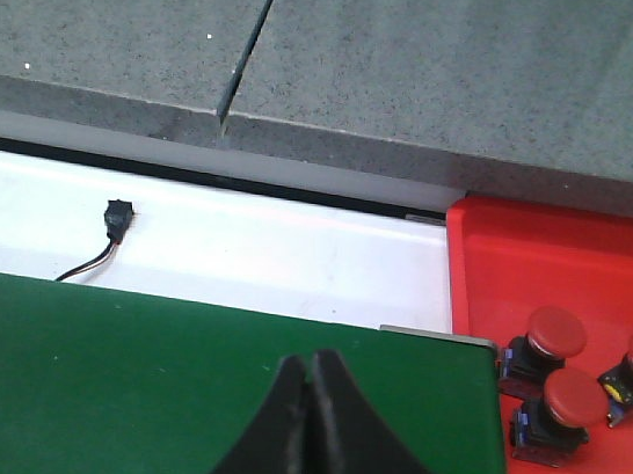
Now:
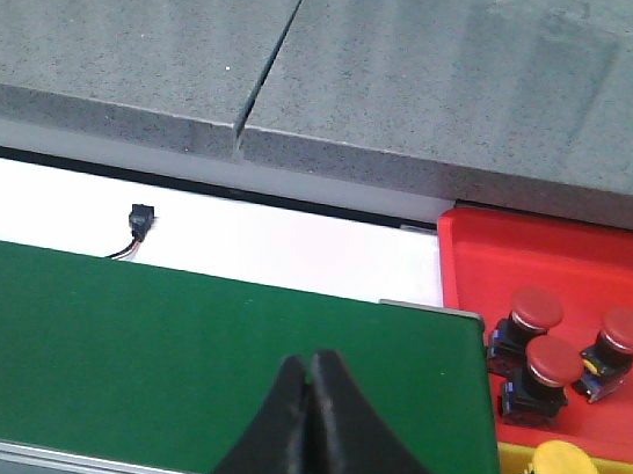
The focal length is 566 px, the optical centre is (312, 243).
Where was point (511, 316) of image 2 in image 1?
[528, 339]
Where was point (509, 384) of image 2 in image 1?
[523, 415]
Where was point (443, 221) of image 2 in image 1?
[453, 215]
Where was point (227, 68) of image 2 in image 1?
[209, 37]
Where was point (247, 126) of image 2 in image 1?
[231, 113]
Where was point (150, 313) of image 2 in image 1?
[122, 353]
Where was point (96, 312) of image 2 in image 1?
[62, 353]
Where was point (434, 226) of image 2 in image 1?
[442, 216]
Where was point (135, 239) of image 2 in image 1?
[111, 242]
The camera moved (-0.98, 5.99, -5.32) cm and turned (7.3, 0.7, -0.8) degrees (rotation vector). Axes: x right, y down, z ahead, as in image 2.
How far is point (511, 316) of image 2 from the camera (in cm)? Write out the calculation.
In image 1: (528, 339)
Lens distortion: small
Without the rotation = (528, 339) rotated by (-7.3, -0.7, 0.8) degrees = (525, 418)
Parallax in y = 418 - 316 = 102 px
Pixels from centre = 418 - 243 = 175 px
Depth = (focal length * move down - pixels from centre * move ahead) / parallax = (566 * 5.99 - 175 * (-5.32)) / 102 = (3390.34 - (-931)) / 102 = 4321.34 / 102 = 42.4 cm
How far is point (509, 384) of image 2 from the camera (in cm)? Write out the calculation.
In image 1: (523, 415)
Lens distortion: small
Without the rotation = (523, 415) rotated by (-7.3, -0.7, 0.8) degrees = (522, 499)
Parallax in y = 499 - 384 = 115 px
Pixels from centre = 499 - 243 = 256 px
Depth = (focal length * move down - pixels from centre * move ahead) / parallax = (566 * 5.99 - 256 * (-5.32)) / 115 = (3390.34 - (-1361.92)) / 115 = 4752.26 / 115 = 41.3 cm
